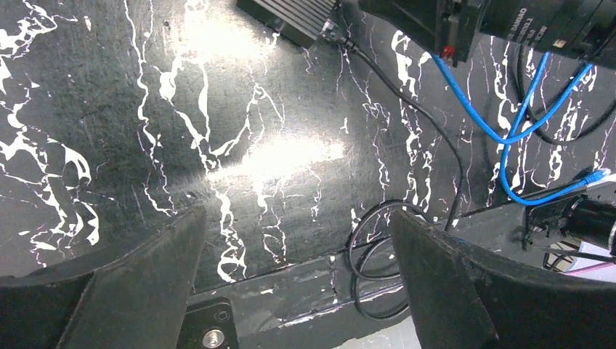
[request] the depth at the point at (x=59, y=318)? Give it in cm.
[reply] Maybe 6.0 cm.
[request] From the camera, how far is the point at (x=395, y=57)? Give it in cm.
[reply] It's about 30.6 cm away.
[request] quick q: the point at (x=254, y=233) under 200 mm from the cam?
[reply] no
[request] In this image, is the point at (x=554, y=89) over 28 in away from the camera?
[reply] no
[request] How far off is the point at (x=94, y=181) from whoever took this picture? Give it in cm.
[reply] It's about 24.0 cm away.
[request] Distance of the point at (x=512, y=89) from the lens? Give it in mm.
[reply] It's about 371 mm away.
